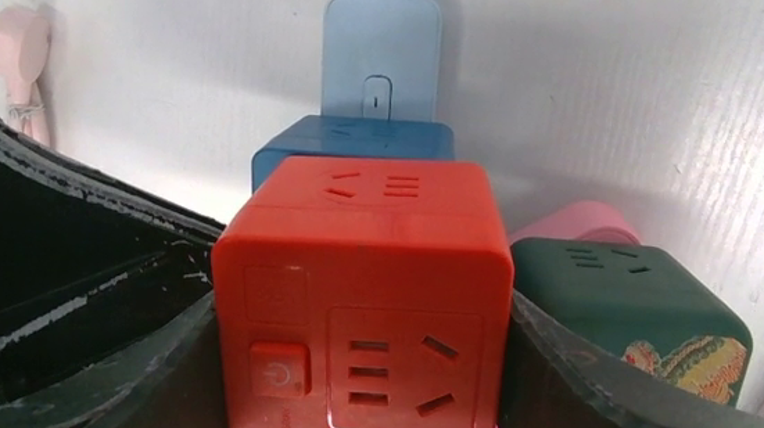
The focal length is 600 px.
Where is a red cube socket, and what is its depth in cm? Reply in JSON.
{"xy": [362, 259], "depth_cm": 11.4}
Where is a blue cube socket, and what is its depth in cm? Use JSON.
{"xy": [326, 135], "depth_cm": 19.8}
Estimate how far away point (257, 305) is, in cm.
11.8
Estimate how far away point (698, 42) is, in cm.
20.4
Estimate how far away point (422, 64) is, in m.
0.221
